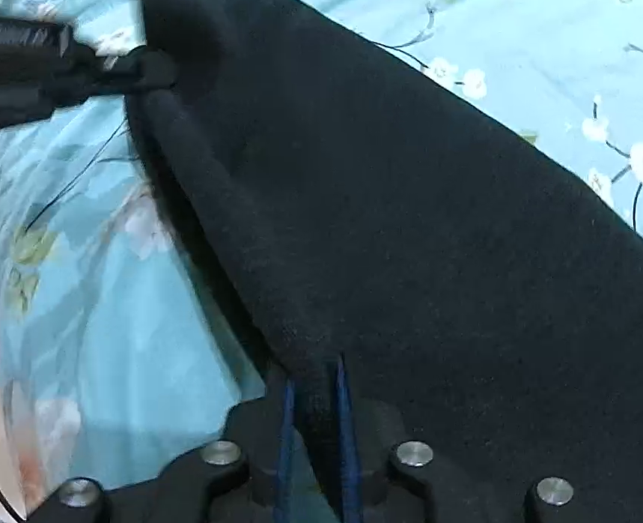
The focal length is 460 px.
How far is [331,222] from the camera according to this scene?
0.172 m

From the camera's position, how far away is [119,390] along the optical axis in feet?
0.561

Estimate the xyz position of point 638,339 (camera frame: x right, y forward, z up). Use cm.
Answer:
(11.1, 13.2, -2.8)

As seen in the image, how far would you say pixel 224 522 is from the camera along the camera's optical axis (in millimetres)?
68

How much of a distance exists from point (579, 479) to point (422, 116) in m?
0.156

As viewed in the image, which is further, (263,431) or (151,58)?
(151,58)

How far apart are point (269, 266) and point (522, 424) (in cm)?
9.8

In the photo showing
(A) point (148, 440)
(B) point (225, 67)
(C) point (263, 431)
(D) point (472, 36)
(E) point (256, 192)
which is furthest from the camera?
(D) point (472, 36)

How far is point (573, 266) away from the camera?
14.8 cm

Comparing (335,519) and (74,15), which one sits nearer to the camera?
(335,519)

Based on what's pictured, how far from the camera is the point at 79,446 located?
0.160m

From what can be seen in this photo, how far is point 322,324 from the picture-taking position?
147 millimetres

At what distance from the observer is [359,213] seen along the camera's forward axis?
6.79 inches

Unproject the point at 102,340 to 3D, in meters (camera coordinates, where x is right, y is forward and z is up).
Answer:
(-0.096, 0.184, -0.035)

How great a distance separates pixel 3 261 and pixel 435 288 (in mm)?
237

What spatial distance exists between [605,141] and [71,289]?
11.12 inches

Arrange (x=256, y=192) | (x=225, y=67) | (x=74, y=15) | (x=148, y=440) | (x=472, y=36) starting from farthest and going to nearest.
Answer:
(x=74, y=15) → (x=472, y=36) → (x=225, y=67) → (x=256, y=192) → (x=148, y=440)

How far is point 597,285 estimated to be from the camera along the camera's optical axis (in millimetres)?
143

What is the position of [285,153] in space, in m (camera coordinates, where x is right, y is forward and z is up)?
(-0.015, 0.193, 0.046)

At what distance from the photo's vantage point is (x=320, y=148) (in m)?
0.192

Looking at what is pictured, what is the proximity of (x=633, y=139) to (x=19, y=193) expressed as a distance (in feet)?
1.216

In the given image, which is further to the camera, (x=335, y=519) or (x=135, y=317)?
(x=135, y=317)

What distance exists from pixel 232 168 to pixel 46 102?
4.23 inches
